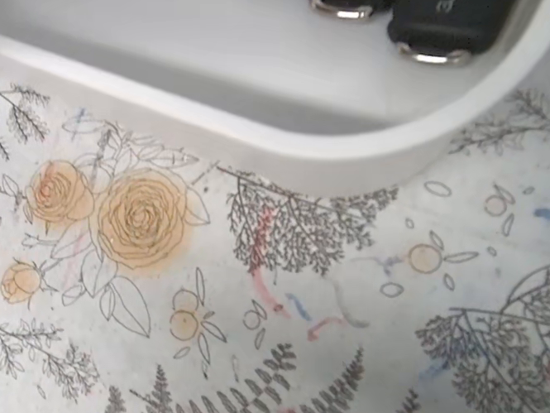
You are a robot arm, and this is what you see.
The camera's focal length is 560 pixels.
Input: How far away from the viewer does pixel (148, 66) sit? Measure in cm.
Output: 23.4 centimeters
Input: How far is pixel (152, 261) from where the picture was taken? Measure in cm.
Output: 21.2 centimeters
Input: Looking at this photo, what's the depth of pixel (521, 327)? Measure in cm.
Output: 19.9 centimeters
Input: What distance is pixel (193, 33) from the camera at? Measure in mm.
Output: 237 millimeters
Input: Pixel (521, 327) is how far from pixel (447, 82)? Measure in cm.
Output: 7.7 centimeters
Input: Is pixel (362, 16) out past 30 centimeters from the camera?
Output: no
